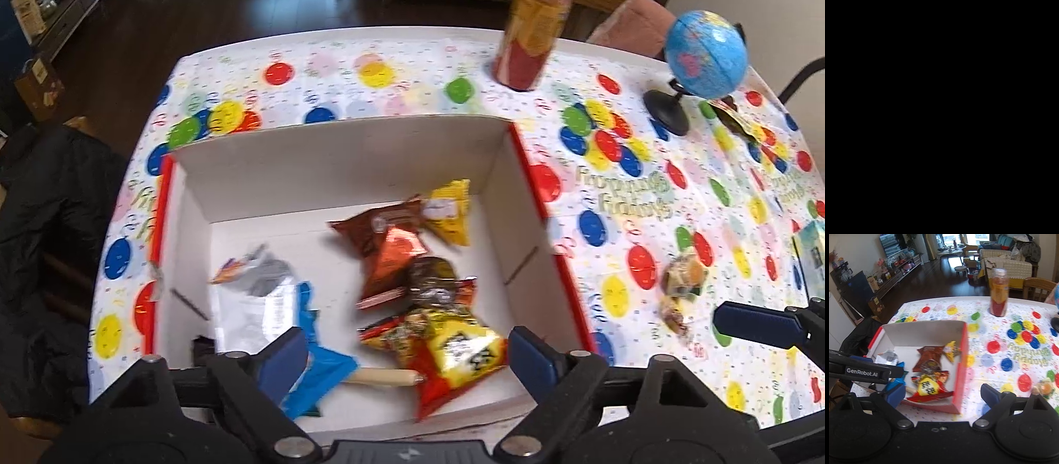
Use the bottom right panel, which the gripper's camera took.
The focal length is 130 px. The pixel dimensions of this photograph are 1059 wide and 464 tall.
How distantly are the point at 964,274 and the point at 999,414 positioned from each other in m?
3.11

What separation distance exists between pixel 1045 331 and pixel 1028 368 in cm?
19.6

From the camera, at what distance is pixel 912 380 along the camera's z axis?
1.146 feet

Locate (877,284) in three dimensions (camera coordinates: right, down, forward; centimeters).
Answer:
(-132.0, -130.6, 214.9)

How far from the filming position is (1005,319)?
18.07 inches

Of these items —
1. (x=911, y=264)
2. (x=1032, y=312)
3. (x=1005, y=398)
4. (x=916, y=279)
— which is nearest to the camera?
(x=1005, y=398)

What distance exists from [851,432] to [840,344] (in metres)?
2.15

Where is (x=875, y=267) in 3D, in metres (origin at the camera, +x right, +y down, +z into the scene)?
(-1.563, -1.893, 2.287)

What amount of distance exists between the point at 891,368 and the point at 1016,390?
11.82 inches

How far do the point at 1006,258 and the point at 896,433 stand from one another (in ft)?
7.44

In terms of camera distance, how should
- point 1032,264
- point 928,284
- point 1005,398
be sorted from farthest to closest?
point 928,284 → point 1032,264 → point 1005,398

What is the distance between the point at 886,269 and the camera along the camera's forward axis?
251.8 centimetres

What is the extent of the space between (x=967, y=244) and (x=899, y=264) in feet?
8.03

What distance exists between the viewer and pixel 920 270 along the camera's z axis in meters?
3.43

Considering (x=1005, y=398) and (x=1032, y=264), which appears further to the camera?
(x=1032, y=264)

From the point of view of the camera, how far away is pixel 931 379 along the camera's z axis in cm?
29.9

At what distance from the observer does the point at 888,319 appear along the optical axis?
1.99 m

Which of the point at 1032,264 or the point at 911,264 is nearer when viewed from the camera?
the point at 1032,264

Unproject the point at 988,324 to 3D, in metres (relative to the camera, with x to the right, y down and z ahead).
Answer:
(0.160, -0.090, 0.458)

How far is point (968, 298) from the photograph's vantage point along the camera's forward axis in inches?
23.01

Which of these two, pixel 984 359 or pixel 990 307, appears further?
pixel 990 307

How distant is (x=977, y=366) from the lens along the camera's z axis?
0.36 meters

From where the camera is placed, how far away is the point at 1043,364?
315 millimetres
